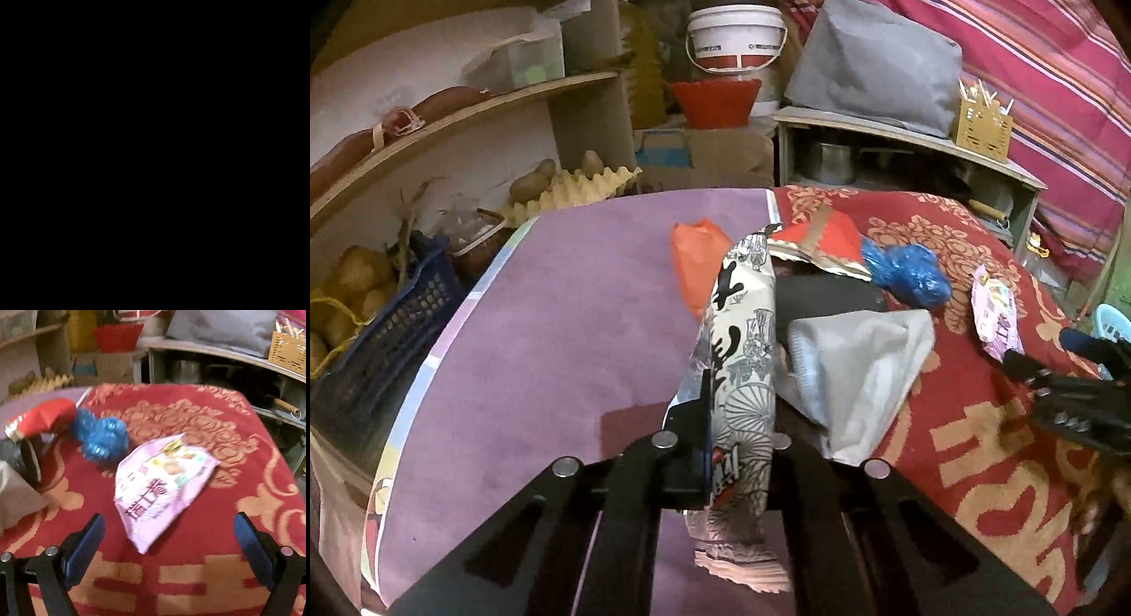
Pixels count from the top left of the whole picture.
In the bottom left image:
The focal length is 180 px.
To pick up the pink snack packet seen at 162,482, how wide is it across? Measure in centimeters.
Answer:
~7.0 cm
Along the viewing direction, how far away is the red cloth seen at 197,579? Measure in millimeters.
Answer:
~115 mm
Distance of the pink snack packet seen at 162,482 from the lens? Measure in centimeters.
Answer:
~15.6 cm
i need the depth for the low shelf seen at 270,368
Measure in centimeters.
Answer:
~48.2 cm
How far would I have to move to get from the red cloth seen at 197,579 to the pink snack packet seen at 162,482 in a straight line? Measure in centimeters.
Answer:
~8.6 cm
